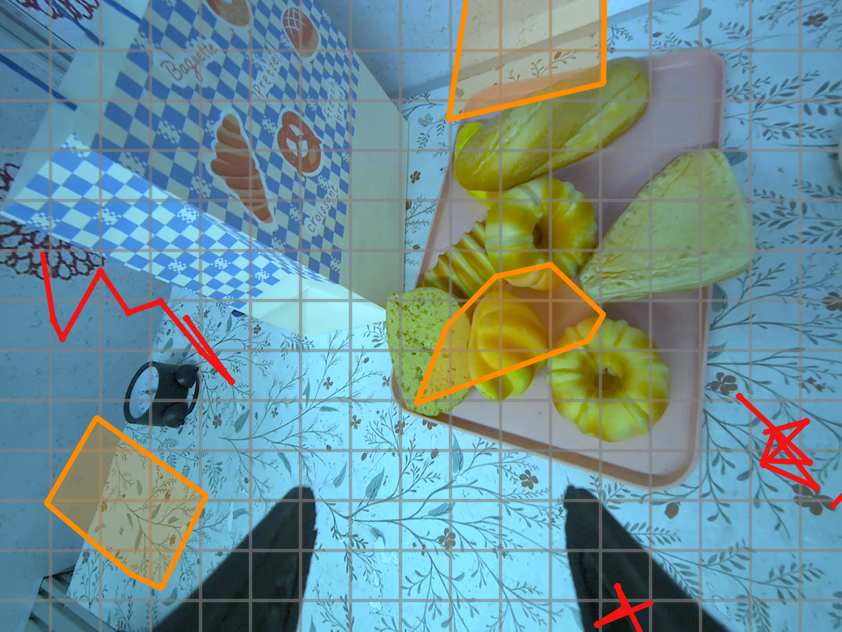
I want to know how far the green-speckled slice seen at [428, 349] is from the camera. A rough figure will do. approx. 33cm
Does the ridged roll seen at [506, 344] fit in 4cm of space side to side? no
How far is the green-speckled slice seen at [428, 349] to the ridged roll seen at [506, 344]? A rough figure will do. approx. 9cm
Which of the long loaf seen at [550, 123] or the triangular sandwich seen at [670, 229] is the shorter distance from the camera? the triangular sandwich
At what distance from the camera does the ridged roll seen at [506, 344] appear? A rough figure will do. approx. 27cm
